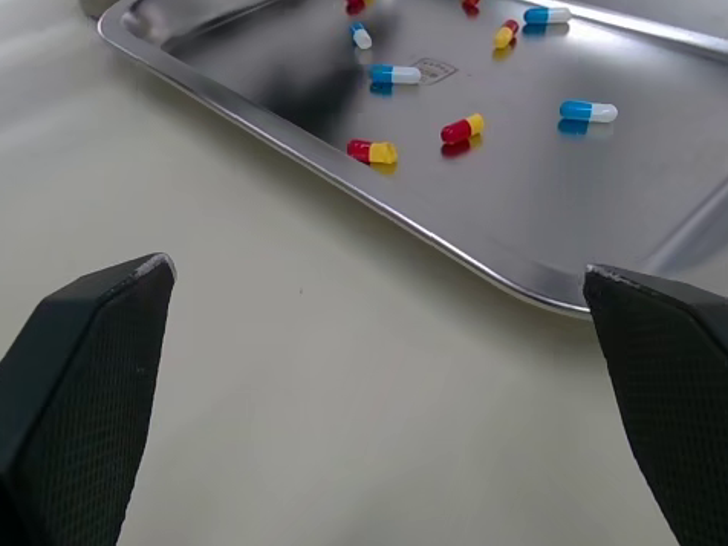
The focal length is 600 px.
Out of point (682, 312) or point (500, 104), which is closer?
point (682, 312)

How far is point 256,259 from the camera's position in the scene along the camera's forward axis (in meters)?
0.197

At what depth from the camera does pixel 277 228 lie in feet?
0.680

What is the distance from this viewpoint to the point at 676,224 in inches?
7.47

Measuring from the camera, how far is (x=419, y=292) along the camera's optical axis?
0.604 feet

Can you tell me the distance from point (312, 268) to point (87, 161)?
12.4 cm

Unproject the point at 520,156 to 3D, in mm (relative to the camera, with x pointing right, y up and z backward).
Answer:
(58, 43, -220)

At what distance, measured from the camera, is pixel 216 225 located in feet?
0.689

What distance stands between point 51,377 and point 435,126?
0.201 m

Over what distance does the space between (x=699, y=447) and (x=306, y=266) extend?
0.445ft

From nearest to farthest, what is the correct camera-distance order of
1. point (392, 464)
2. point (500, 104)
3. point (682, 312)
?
point (682, 312) < point (392, 464) < point (500, 104)

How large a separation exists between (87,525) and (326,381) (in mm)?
101

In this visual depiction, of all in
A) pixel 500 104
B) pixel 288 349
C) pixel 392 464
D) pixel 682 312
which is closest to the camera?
pixel 682 312

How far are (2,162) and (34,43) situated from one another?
13.1 centimetres

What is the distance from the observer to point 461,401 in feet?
0.518

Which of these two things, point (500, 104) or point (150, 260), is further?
point (500, 104)

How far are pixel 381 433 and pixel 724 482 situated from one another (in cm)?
9.2

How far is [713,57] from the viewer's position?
0.256m

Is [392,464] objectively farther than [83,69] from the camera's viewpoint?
No

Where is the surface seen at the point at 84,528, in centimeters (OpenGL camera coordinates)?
(-3.1, -2.9, -6.6)

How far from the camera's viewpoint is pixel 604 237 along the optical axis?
18.6 cm

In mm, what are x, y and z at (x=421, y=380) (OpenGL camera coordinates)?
(15, -29, -164)

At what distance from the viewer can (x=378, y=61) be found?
11.01 inches
